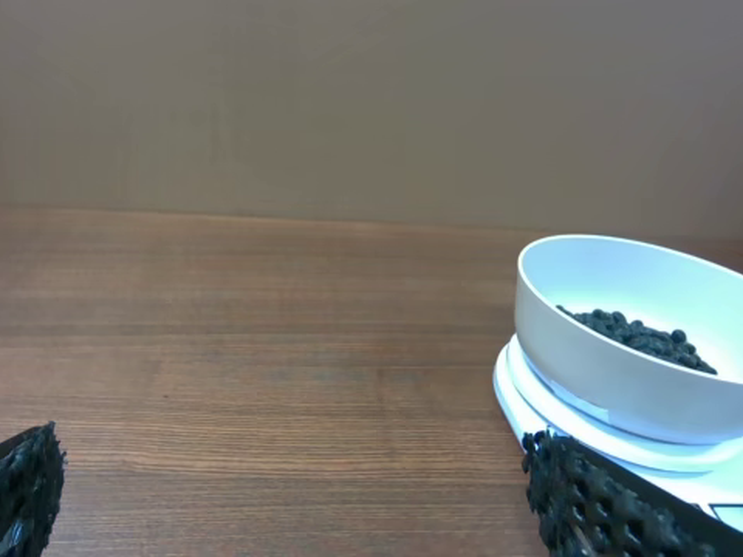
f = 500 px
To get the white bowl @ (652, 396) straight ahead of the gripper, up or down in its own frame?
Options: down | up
down
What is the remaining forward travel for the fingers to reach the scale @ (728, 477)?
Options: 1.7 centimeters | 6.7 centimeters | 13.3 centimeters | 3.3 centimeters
13.3 centimeters
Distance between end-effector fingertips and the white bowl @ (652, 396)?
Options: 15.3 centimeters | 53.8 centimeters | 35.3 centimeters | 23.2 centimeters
23.2 centimeters
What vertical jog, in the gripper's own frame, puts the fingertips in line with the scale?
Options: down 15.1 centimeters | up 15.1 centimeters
down 15.1 centimeters
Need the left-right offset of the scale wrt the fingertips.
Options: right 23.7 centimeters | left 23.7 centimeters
right 23.7 centimeters
